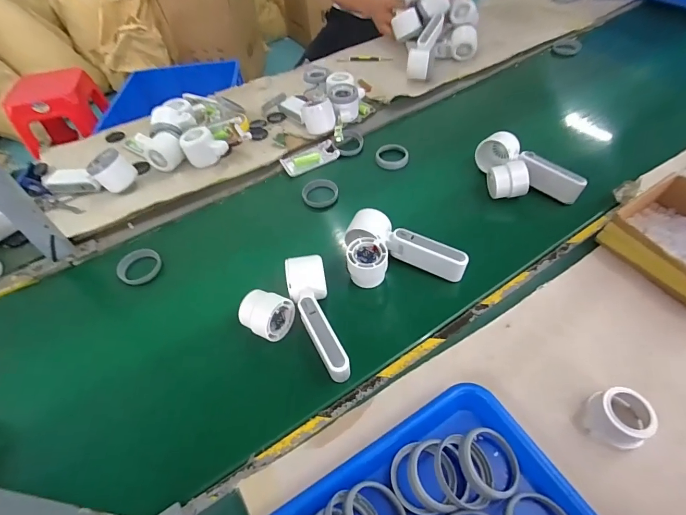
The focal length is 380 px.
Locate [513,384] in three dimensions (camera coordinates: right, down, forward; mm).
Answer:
(194, 145, 433)

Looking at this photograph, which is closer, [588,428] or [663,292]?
[588,428]

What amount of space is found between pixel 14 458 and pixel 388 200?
63.9cm

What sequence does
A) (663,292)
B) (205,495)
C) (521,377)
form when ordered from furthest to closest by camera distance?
(663,292) > (521,377) > (205,495)

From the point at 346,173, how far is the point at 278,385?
402 mm

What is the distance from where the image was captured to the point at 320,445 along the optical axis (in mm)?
394

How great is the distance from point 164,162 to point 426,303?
0.55 metres

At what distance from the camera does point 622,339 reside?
0.46 metres

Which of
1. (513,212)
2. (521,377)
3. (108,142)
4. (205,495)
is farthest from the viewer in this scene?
(108,142)

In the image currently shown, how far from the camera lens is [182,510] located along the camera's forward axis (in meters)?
0.37

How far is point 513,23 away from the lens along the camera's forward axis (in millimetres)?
1306

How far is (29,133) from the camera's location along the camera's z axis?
194.7cm

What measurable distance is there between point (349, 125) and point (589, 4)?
1047 millimetres

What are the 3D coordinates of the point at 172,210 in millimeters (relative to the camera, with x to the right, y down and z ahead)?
(-294, -80, 657)

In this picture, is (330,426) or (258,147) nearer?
(330,426)

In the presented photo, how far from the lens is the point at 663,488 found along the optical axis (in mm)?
367

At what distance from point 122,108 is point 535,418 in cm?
252.0

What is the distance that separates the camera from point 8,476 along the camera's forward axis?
0.45 metres

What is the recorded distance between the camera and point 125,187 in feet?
2.25

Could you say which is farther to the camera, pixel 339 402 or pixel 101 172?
pixel 101 172

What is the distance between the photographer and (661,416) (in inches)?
15.79

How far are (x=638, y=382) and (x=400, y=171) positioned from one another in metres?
0.48

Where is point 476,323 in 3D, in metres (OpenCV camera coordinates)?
(0.166, 0.082, 0.477)
